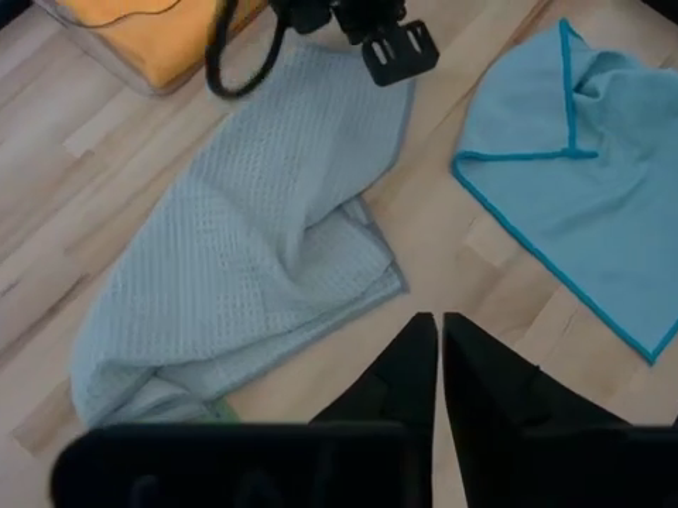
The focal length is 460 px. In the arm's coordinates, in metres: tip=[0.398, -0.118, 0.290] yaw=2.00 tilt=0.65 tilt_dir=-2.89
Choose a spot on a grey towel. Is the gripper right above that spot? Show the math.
Grey towel: pixel (257, 254)
Spot straight below the gripper: (369, 379)
Gap right in the image ≈ -0.099 m
Gap up in the image ≈ 0.103 m
Image right, in the arm's axes = (cos(yaw), sin(yaw)) = (cos(2.00), sin(2.00)) = (-0.416, 0.909)
Image up, in the arm's axes = (-sin(yaw), cos(yaw)) = (-0.909, -0.416)
Move = gap right × image right + gap up × image up = -0.099 × (-0.416, 0.909) + 0.103 × (-0.909, -0.416) = (-0.052, -0.133) m
Goal = tip + move = (0.398, -0.118) + (-0.052, -0.133) = (0.346, -0.251) m
Distance to move = √((-0.052)² + (-0.133)²) = 0.143 m
Lined up (within 0.02 m)? 0.143 ≥ 0.02, so no
